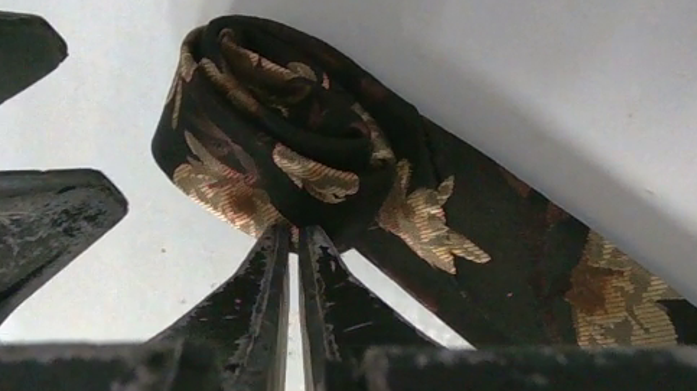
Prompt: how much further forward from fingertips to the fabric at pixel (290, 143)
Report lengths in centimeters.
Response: 0.7 cm

